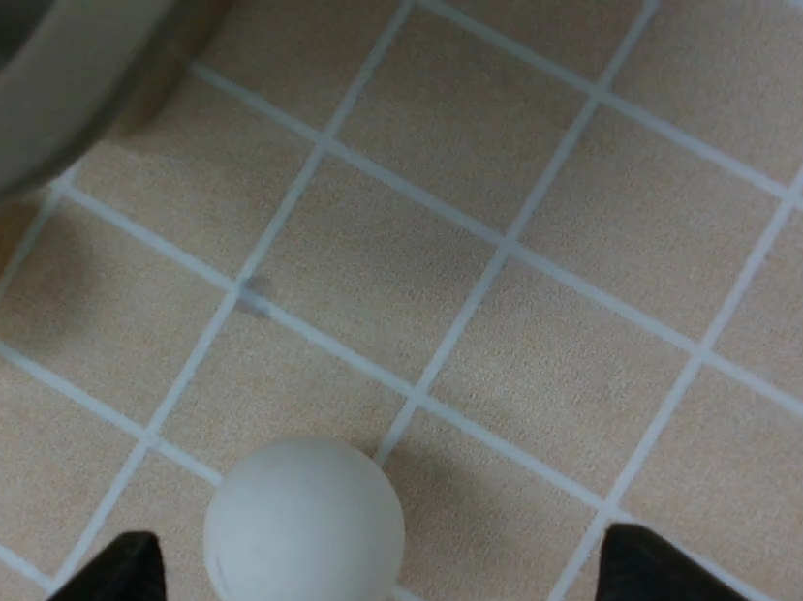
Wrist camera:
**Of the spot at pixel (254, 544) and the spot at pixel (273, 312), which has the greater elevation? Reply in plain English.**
The spot at pixel (254, 544) is higher.

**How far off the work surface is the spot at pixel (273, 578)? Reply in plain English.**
It's 1.5 in up.

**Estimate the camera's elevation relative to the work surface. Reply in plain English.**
It's 7.7 in up.

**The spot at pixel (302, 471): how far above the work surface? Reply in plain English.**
It's 1.2 in up.

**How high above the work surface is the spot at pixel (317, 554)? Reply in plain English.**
It's 1.4 in up.

